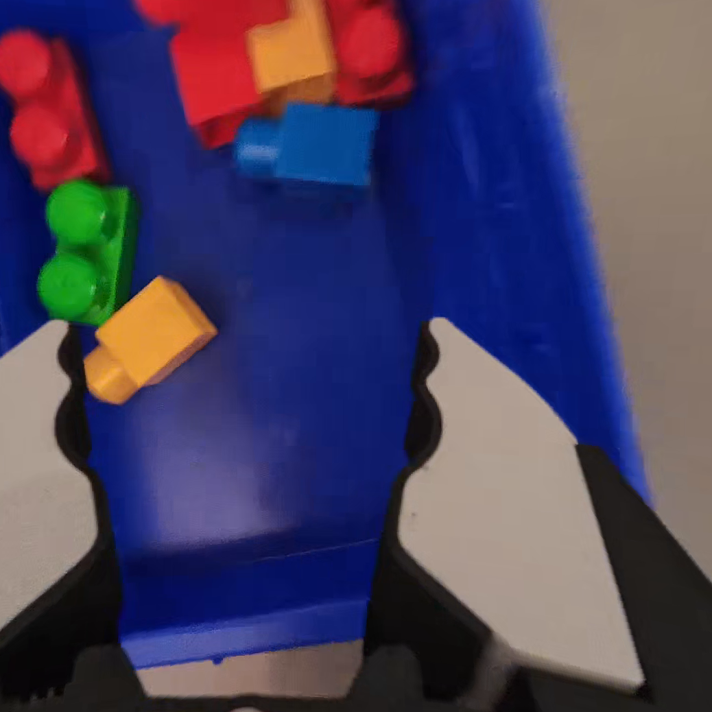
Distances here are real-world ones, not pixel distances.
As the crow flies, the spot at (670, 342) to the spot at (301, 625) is 7.9 in.
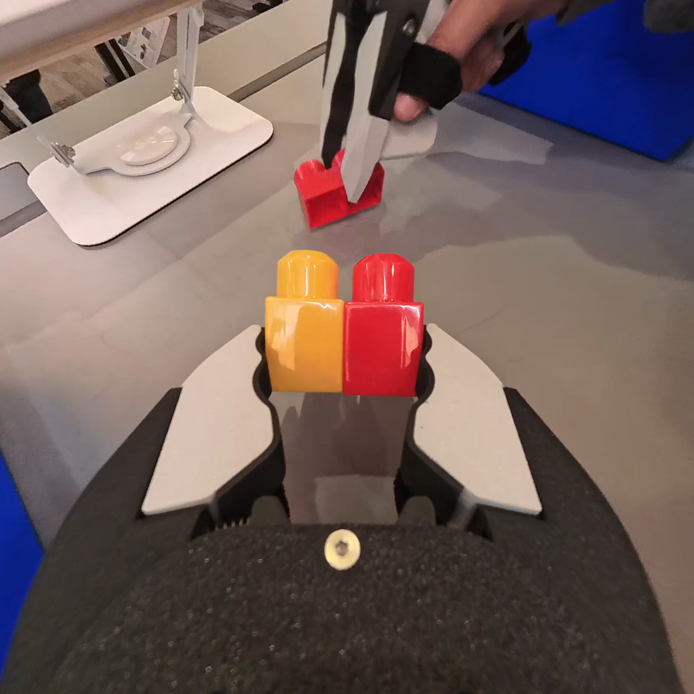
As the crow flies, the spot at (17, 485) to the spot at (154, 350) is 4.2 in.
